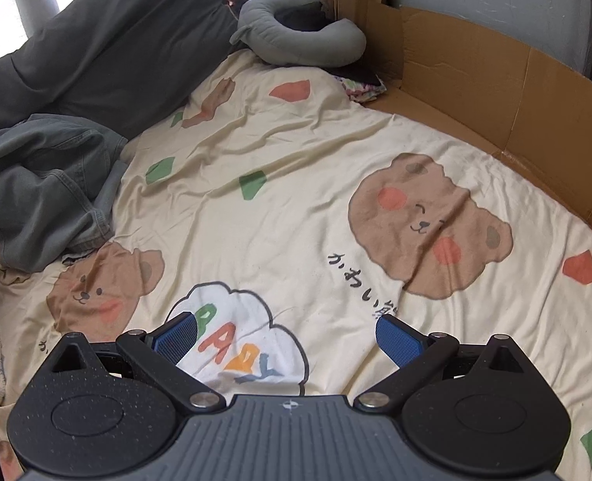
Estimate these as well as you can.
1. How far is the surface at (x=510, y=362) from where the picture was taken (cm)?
about 6.6 cm
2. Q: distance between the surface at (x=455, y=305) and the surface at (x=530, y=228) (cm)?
about 18.2 cm
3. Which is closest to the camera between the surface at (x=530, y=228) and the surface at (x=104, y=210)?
the surface at (x=530, y=228)
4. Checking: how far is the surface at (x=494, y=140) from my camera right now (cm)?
about 44.0 cm
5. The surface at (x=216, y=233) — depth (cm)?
about 35.8 cm
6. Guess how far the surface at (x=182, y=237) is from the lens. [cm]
about 36.2 cm
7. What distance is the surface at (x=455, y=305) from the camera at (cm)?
about 25.6 cm
